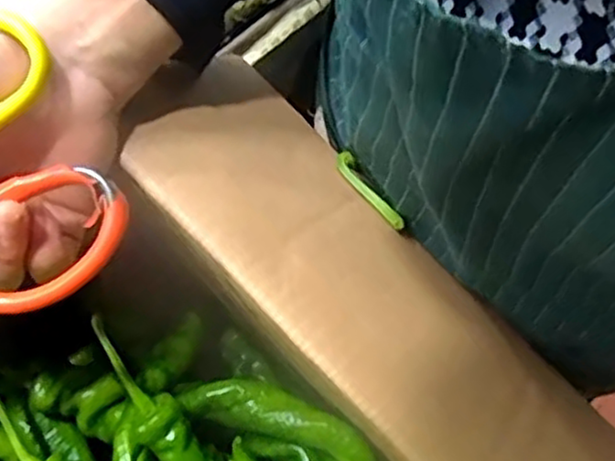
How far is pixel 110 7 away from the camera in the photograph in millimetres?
305

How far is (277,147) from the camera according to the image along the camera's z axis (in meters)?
0.399

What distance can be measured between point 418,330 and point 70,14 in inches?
8.39

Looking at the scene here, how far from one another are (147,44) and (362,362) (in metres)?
0.170

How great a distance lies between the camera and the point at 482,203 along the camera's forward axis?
0.282 m

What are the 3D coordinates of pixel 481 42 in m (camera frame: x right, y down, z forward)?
(0.044, -0.047, 0.184)

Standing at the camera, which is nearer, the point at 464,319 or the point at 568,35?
the point at 568,35

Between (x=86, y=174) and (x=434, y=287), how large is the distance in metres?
0.197

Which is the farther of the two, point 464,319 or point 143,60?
point 464,319

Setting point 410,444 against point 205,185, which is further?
point 205,185

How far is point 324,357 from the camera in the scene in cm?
30.4

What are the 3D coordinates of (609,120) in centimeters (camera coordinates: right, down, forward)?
(8.0, -2.9, 19.3)

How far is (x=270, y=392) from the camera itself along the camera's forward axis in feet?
1.344

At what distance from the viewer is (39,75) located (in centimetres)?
27.1

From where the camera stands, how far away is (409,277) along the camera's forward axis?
0.375m

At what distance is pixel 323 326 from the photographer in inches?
12.26

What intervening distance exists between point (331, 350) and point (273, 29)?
0.862 feet

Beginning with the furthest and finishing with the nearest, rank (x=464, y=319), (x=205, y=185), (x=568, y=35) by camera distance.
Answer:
(x=464, y=319)
(x=205, y=185)
(x=568, y=35)

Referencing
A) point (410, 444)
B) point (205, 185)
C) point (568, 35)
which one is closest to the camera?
point (568, 35)

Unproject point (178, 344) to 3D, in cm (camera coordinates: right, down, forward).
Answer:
(-8.2, 7.3, 44.4)

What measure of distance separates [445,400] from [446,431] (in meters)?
0.018

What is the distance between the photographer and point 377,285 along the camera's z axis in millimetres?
354

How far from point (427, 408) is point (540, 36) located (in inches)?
6.35
